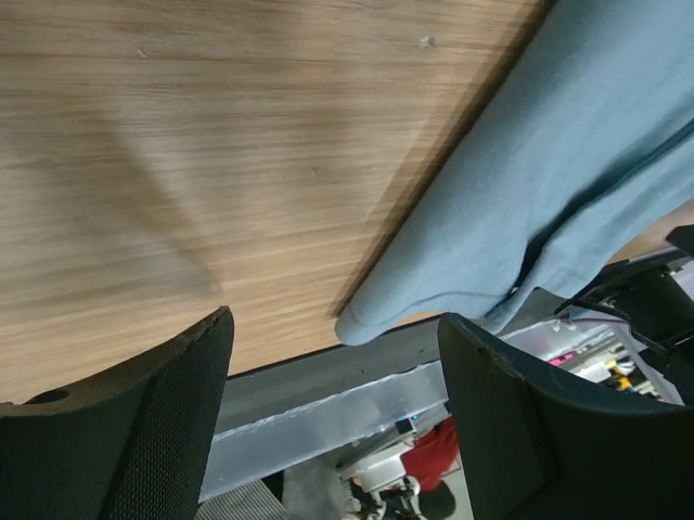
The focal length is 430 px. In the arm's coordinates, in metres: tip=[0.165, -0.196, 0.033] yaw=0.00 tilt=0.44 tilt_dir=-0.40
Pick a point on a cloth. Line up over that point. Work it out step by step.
Cloth: pixel (577, 156)
Going straight down, the gripper lands at: (312, 258)
Offset right in the image ≈ 0.101 m
Offset up in the image ≈ 0.025 m
Image right, in the arm's axes = (cos(yaw), sin(yaw)) = (cos(0.00), sin(0.00)) = (1.000, 0.000)
Image up, in the arm's axes = (-sin(yaw), cos(yaw)) = (0.000, 1.000)
Move = offset right × image right + offset up × image up = 0.101 × (1.000, 0.000) + 0.025 × (0.000, 1.000) = (0.101, 0.025) m
New position = tip + move = (0.165, -0.196) + (0.101, 0.025) = (0.266, -0.171) m
Length of the move = √(0.101² + 0.025²) = 0.104 m
Lined up before moving (within 0.02 m)? 0.104 ≥ 0.02, so no
